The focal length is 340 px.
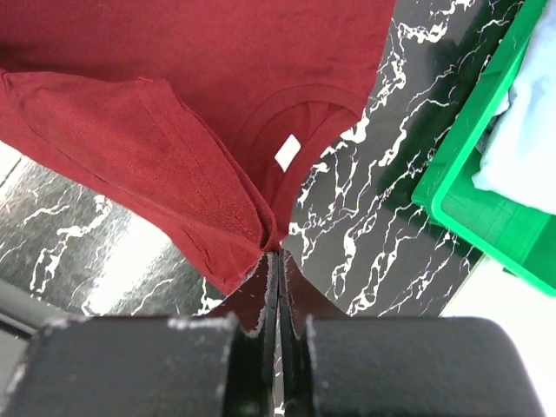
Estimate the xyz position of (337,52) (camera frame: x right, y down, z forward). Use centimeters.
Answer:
(6.1, -17.4, 36.9)

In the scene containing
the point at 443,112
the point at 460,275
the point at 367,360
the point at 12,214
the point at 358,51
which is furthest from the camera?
the point at 460,275

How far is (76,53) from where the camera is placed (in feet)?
1.021

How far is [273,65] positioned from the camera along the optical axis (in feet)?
1.174

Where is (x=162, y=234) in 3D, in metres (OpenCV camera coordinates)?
(-0.127, 0.024, 0.361)

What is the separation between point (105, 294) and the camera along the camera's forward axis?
35.7 centimetres

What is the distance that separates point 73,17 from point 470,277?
0.554 metres

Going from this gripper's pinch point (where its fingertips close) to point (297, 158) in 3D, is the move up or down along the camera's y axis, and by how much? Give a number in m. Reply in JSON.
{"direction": "up", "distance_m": 0.078}

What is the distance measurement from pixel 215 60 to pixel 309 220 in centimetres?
20.0

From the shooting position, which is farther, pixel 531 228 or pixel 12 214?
pixel 531 228

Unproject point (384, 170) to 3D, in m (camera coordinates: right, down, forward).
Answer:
(0.125, -0.051, 0.413)

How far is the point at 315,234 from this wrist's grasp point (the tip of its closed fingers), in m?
0.259

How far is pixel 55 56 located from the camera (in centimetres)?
30.8

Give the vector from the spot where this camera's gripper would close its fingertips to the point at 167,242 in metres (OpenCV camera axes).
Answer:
(-0.121, 0.013, 0.215)

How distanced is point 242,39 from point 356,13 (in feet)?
0.427

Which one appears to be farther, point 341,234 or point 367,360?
point 341,234

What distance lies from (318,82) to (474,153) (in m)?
0.230

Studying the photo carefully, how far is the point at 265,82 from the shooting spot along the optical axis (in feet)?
1.174

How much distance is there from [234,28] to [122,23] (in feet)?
0.344

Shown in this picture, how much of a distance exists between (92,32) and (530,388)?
0.389m

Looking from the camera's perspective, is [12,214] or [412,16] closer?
[12,214]

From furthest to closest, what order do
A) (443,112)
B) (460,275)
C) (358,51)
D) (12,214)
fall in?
(460,275) > (443,112) > (358,51) > (12,214)

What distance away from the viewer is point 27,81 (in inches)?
10.81

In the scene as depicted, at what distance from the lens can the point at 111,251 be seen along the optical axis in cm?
35.1

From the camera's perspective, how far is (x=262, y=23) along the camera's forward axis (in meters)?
0.349

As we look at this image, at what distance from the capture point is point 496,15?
0.415 m

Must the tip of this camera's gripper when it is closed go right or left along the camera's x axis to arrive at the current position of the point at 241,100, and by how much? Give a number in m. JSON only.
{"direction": "left", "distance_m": 0.040}
